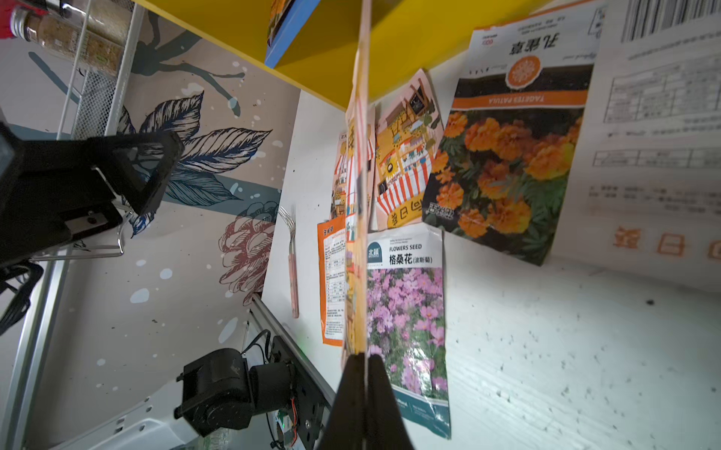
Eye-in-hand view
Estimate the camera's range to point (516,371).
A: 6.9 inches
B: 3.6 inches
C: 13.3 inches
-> A
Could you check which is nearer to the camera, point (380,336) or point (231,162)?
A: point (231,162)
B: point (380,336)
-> B
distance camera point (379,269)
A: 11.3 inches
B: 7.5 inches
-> A
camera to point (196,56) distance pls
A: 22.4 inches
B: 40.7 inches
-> A
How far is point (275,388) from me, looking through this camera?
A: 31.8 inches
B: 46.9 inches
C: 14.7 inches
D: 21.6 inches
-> C
